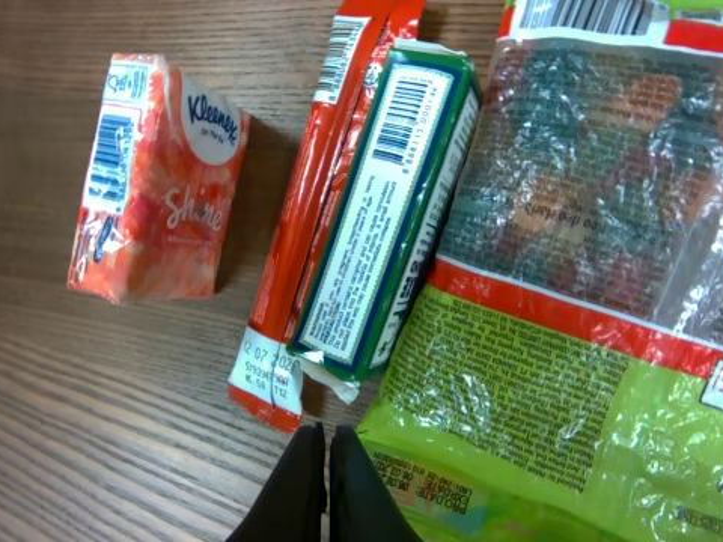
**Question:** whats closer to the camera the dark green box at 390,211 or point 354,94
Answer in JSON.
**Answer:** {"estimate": "dark green box at 390,211"}

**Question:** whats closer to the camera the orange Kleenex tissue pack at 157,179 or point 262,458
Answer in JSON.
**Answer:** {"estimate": "orange Kleenex tissue pack at 157,179"}

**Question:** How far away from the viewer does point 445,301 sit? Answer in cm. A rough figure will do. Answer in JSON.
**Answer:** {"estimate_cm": 14}

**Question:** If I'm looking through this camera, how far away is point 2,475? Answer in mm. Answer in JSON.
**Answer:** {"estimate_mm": 223}

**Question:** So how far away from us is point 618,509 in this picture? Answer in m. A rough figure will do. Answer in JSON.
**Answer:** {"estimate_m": 0.13}

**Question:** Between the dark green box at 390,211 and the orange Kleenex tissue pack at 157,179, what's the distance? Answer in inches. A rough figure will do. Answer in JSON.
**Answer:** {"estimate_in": 3}

